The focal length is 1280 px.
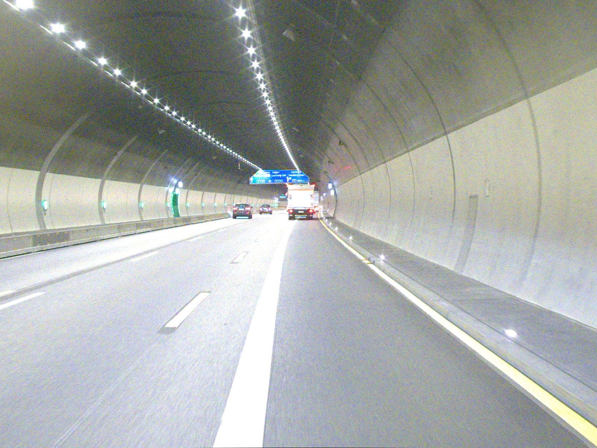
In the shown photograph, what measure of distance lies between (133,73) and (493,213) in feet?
125

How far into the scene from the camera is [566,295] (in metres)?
16.7

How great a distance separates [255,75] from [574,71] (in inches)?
1985

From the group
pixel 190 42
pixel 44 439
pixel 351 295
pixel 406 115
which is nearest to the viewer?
pixel 44 439

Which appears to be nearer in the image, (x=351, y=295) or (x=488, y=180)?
(x=351, y=295)

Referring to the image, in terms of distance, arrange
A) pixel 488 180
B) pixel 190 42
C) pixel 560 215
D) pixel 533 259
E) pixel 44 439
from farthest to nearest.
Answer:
1. pixel 190 42
2. pixel 488 180
3. pixel 533 259
4. pixel 560 215
5. pixel 44 439

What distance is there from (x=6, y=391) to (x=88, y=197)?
221 feet

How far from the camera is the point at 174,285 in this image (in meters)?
23.1

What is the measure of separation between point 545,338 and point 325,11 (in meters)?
21.2

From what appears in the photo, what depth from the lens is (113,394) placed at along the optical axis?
1003 cm

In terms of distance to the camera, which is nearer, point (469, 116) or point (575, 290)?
point (575, 290)

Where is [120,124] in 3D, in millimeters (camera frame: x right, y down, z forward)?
(-10354, -5736, 74324)

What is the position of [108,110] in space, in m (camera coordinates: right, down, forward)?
(-9.96, -5.88, 66.93)

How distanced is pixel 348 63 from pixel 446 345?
27681mm

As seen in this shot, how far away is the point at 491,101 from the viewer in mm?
23071

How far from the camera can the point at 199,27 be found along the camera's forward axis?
161ft

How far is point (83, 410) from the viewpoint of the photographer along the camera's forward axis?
30.5 ft

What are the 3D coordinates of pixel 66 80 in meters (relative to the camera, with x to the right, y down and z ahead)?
(-9.68, -5.97, 53.30)

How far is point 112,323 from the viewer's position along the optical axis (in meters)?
15.7

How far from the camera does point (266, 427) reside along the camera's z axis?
868 cm

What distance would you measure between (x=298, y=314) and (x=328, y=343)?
3.43m

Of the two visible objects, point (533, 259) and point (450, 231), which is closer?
point (533, 259)

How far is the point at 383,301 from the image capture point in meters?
19.9
